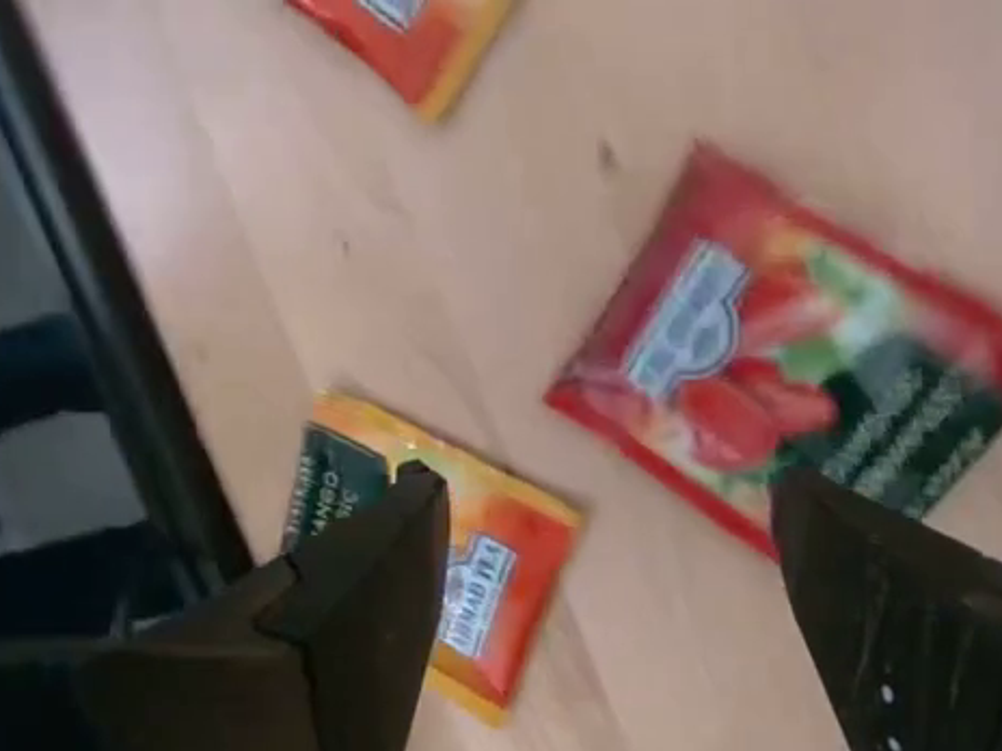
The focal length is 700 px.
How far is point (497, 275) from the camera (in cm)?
16.1
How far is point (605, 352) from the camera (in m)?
0.153
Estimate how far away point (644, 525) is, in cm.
15.9
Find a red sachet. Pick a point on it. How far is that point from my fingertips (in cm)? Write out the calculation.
Where the fingertips would meet: at (623, 504), depth ≈ 10.9 cm
Red sachet: at (800, 378), depth ≈ 13.8 cm
Ahead = object depth − fingertip depth = 13.8 − 10.9 = 2.9 cm
Right of the fingertips ≈ 3.8 cm
Down from the fingertips ≈ -2.0 cm
Straight-line distance = √(ahead² + right² + down²) = √(2.9² + 3.8² + (-2.0)²) = 5.2 cm
